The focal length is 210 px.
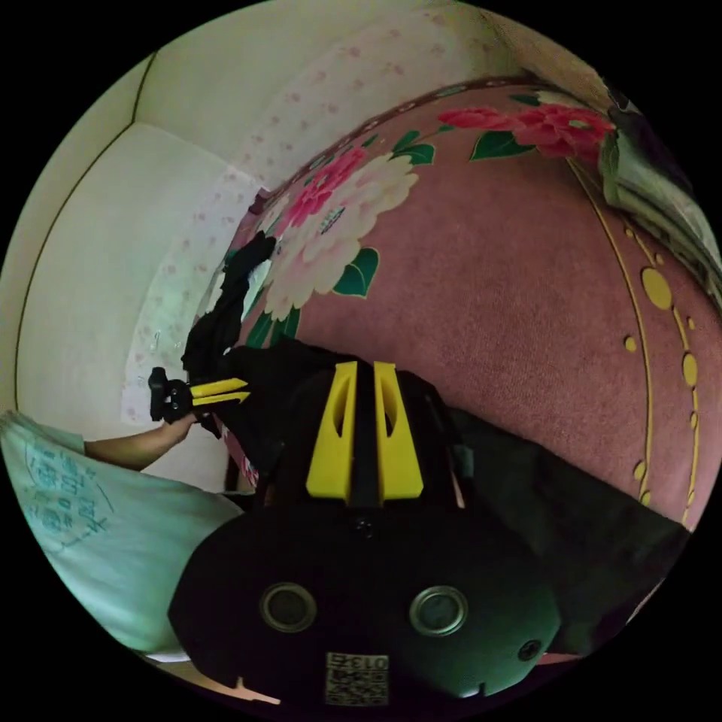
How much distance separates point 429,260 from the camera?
32.7cm

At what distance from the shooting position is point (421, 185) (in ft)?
1.306

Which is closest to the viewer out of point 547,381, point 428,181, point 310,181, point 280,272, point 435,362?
point 547,381

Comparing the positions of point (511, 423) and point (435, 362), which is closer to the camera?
point (511, 423)

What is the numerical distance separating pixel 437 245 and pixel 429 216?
9.6 cm

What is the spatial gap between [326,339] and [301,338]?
9.4cm

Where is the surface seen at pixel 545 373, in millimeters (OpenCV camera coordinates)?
(213, 9, 186)

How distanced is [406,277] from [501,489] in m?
0.346

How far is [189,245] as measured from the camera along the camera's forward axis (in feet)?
4.693

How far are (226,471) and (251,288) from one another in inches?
100.60

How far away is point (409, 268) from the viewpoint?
0.349m

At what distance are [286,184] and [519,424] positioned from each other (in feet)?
7.959

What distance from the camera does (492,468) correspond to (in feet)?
0.634

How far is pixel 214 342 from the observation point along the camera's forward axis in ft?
2.808

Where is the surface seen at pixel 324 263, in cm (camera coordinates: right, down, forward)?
(-9.5, -28.1, 54.2)

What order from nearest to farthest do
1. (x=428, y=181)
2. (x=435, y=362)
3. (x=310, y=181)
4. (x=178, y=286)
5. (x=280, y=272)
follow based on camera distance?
(x=435, y=362) → (x=428, y=181) → (x=280, y=272) → (x=310, y=181) → (x=178, y=286)

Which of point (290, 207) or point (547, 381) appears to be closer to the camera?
point (547, 381)

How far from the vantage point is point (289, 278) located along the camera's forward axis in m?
0.666

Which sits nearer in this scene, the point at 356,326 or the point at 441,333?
the point at 441,333

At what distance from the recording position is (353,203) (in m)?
0.567

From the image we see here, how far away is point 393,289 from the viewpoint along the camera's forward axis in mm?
358

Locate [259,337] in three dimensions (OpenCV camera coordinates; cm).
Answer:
(-33.4, -9.5, 66.5)

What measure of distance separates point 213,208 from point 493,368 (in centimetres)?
256.1
